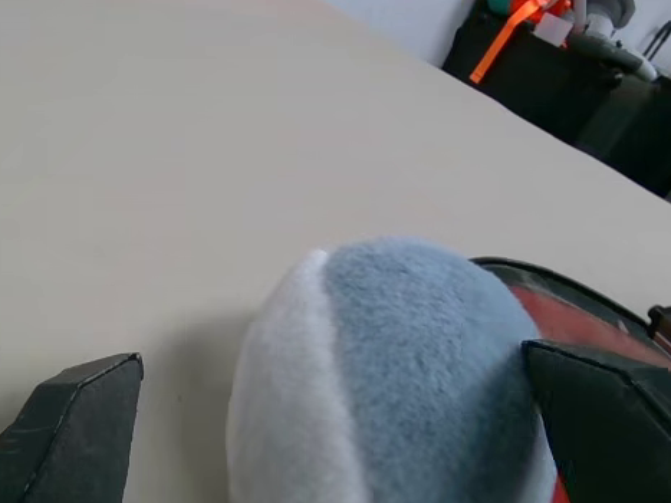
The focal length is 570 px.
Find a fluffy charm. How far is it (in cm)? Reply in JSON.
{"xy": [394, 467], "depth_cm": 8.6}
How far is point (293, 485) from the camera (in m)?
0.088
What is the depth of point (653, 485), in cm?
7.0
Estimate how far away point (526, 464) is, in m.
0.094
